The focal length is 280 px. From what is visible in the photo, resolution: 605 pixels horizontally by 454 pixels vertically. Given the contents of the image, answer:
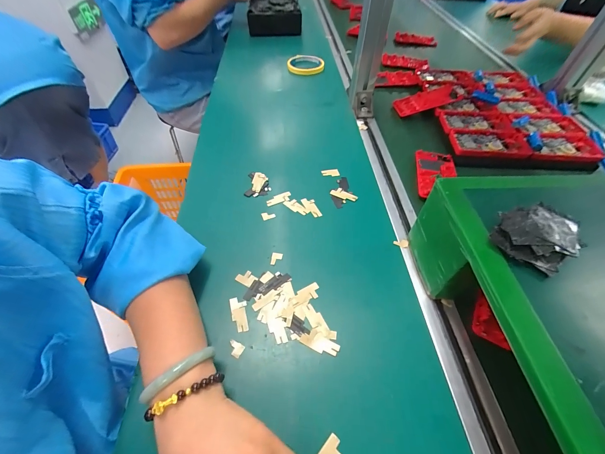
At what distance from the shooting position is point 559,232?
22.8 cm

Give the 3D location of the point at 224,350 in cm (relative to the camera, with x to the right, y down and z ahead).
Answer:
(-8.0, 12.7, 28.4)

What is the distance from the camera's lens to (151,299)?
10.15 inches

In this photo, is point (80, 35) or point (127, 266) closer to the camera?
point (127, 266)

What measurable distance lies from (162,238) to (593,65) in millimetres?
822

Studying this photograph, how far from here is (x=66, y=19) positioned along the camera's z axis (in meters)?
1.36

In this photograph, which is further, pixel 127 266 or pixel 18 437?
pixel 127 266

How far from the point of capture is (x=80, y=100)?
94.3cm

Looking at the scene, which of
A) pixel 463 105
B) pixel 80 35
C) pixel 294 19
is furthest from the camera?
pixel 80 35

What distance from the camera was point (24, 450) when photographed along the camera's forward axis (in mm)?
183

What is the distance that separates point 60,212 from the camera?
0.794 ft

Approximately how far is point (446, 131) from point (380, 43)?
0.20 metres

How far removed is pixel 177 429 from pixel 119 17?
98.3 centimetres

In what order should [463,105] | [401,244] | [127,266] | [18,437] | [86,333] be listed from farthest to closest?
1. [463,105]
2. [401,244]
3. [127,266]
4. [86,333]
5. [18,437]

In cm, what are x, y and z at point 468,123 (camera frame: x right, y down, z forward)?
(30.9, -19.3, 51.5)

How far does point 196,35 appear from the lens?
847 mm

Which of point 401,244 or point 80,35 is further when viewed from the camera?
point 80,35

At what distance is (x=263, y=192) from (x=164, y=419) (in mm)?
298

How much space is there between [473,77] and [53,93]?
3.947 feet

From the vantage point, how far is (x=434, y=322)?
308 mm

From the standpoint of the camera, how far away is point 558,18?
2.171ft

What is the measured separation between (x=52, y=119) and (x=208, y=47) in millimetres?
580

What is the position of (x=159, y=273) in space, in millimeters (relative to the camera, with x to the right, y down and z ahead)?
(-139, 45, 269)
